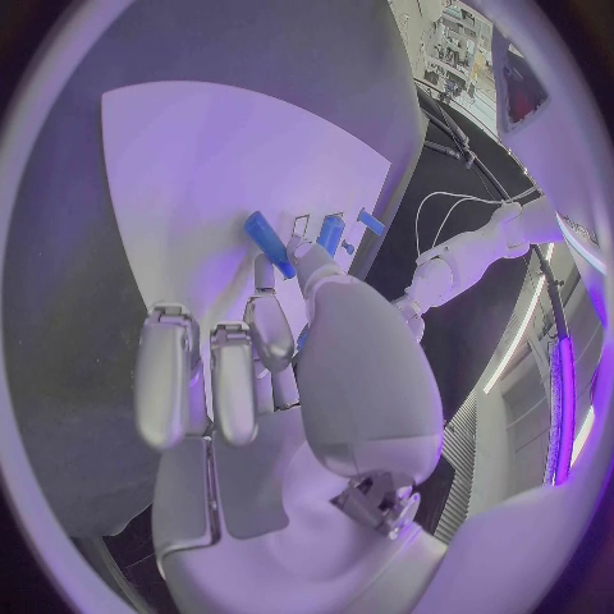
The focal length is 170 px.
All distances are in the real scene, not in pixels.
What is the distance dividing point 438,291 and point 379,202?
0.693 feet

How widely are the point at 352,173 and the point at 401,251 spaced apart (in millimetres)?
564

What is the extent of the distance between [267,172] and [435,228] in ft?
2.303

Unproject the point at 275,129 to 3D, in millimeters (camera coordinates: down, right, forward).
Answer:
(-89, -16, 87)

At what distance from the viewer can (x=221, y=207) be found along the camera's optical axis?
0.091 metres

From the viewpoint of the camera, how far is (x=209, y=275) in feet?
0.358

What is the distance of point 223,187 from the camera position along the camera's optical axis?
8.5 cm

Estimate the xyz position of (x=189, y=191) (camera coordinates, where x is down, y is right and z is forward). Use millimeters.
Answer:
(-48, -58, 71)

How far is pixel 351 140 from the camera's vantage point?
0.145 m

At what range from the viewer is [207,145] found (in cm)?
6.5

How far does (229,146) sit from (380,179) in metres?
0.286

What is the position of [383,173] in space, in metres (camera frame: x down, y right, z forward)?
(-0.192, 0.148, 0.257)

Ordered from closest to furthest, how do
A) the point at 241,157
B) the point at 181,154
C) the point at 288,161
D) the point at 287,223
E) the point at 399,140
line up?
the point at 181,154
the point at 241,157
the point at 288,161
the point at 287,223
the point at 399,140

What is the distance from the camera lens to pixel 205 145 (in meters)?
0.064

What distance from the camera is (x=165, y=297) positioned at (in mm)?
88

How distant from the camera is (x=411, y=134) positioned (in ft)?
0.907

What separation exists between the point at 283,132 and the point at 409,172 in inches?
22.92

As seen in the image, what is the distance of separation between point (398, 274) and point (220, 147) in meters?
0.749

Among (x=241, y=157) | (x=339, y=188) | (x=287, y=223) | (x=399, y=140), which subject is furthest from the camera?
(x=399, y=140)

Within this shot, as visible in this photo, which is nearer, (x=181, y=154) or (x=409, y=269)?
(x=181, y=154)

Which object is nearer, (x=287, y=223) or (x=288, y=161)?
(x=288, y=161)

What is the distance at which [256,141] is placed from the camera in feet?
0.272

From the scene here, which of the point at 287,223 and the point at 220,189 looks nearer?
the point at 220,189
